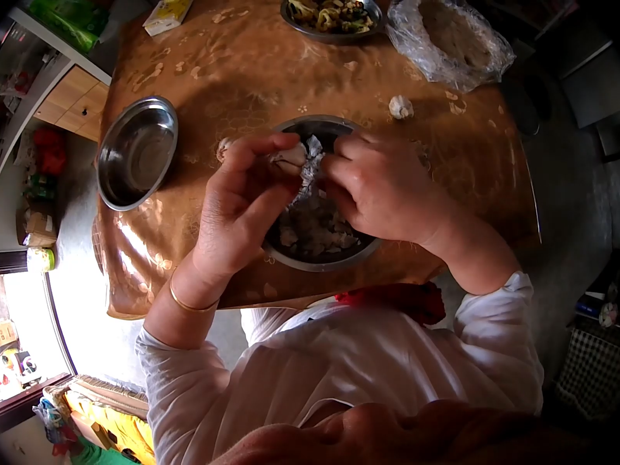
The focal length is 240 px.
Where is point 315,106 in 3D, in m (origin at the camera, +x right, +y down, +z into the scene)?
(0.009, -0.175, 0.300)

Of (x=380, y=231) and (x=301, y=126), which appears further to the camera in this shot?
(x=301, y=126)

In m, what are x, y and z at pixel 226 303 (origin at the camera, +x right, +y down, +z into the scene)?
(-0.115, 0.098, 0.305)

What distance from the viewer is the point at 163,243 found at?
12.30 inches

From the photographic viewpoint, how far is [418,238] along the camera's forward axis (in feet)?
0.649

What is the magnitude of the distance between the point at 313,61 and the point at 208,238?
0.305 metres

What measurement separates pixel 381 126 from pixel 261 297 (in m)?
0.282

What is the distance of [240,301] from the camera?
301 millimetres

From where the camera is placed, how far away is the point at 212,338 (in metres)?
1.005

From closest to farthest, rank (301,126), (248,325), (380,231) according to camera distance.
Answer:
(380,231), (301,126), (248,325)

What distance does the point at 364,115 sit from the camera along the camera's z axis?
29.6cm

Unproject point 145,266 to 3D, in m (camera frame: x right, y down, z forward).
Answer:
(-0.260, 0.055, 0.311)

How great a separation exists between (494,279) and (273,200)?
261 millimetres

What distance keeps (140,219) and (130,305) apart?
155 millimetres

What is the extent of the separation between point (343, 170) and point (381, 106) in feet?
0.594

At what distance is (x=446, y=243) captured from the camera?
19.7 cm

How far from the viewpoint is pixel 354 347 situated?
28.0 centimetres

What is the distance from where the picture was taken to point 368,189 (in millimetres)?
183

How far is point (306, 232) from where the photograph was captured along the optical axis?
265 mm

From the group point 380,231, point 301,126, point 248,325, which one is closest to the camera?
point 380,231

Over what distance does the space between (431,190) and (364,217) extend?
0.214 feet

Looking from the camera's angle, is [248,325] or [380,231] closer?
[380,231]
